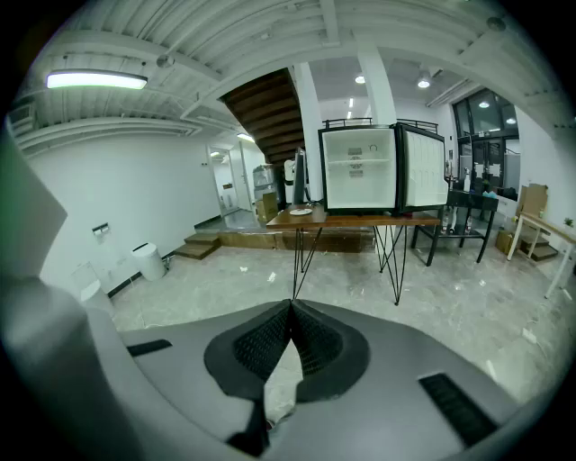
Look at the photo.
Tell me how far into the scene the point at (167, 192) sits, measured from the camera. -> About 307 cm from the camera.
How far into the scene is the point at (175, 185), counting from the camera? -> Depth: 327 cm.
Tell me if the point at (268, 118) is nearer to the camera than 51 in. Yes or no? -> no
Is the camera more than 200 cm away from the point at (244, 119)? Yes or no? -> yes
